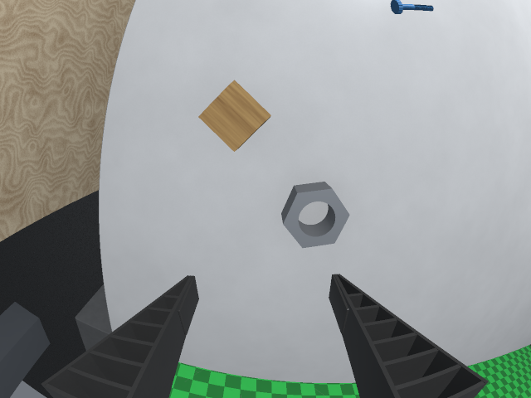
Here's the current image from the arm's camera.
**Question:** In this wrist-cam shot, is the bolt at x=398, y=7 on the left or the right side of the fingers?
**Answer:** Right.

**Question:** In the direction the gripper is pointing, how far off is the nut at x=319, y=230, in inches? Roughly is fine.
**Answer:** About 2in.

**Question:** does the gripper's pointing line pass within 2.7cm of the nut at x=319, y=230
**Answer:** No.

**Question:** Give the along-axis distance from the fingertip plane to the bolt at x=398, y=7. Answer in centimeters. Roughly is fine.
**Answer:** About 5cm.

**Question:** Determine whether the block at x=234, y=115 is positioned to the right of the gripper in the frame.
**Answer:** No.

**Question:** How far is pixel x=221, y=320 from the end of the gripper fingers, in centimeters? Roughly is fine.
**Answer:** About 11cm.

